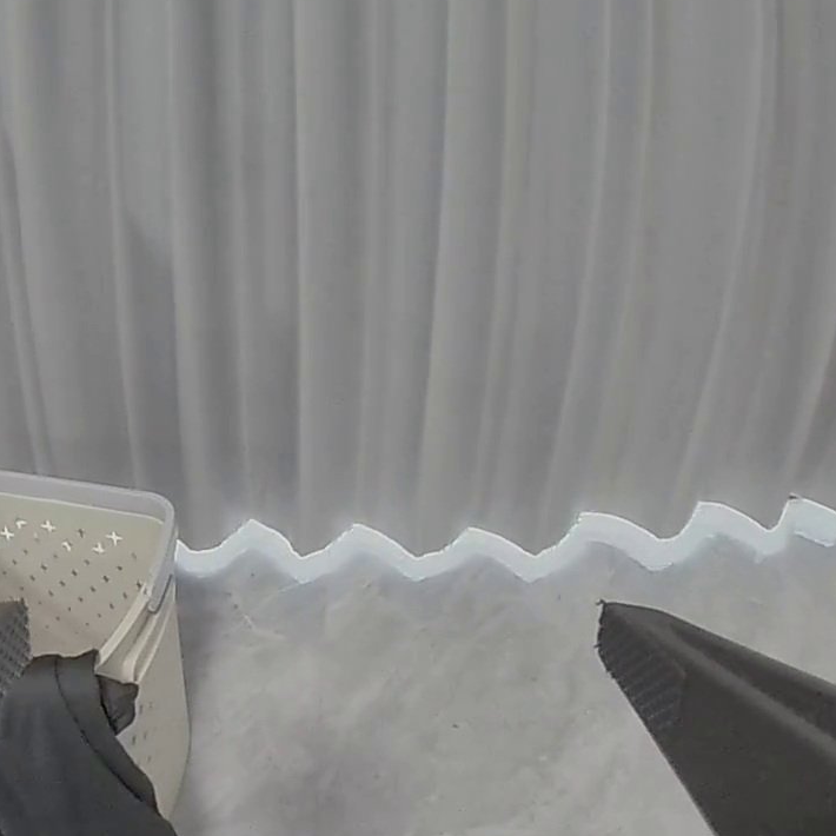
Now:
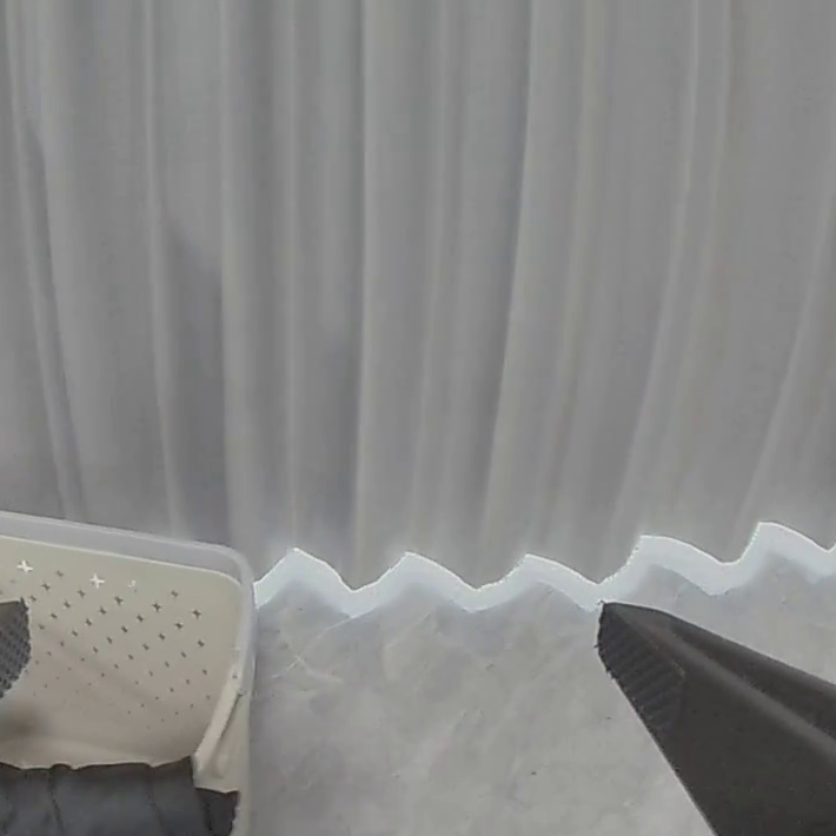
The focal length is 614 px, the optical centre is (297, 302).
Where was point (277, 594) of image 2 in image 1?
[232, 560]
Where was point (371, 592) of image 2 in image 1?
[319, 559]
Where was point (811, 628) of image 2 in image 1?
[747, 604]
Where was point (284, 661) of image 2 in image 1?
[233, 619]
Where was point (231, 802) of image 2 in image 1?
[129, 694]
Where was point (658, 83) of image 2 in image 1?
[575, 82]
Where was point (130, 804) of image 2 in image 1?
[39, 683]
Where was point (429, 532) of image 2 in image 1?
[373, 504]
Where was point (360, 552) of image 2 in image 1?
[306, 520]
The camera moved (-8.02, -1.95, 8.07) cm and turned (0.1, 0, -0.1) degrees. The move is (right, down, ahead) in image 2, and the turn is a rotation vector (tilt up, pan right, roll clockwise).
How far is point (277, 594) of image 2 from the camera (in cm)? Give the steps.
In image 1: (232, 560)
Lens distortion: too large to triangulate
Depth ≈ 93.7 cm
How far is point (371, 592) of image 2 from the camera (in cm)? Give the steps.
In image 1: (319, 559)
Lens distortion: too large to triangulate
Depth ≈ 92.5 cm
